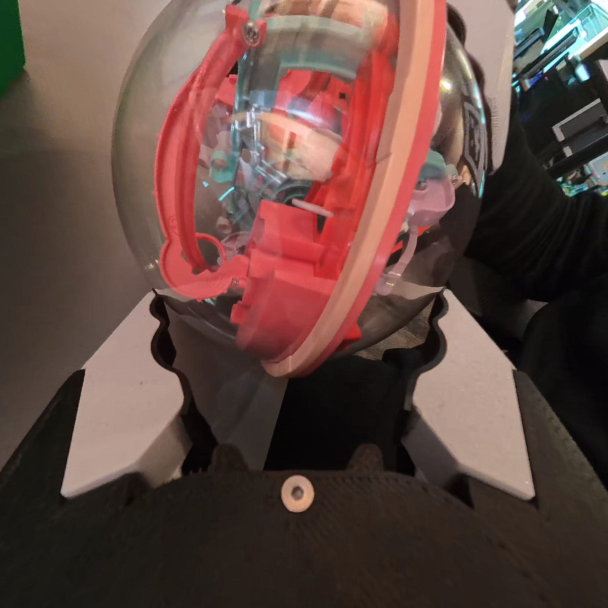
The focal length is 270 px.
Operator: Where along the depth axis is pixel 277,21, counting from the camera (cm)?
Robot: approximately 7.9 cm
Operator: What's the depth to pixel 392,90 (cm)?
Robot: approximately 7.0 cm
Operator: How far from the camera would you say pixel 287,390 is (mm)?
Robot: approximately 216 mm
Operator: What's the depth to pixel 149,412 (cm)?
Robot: approximately 6.6 cm
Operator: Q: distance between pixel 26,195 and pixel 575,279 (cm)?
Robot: approximately 46.7 cm
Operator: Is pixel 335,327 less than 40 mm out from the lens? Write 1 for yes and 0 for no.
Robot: 0
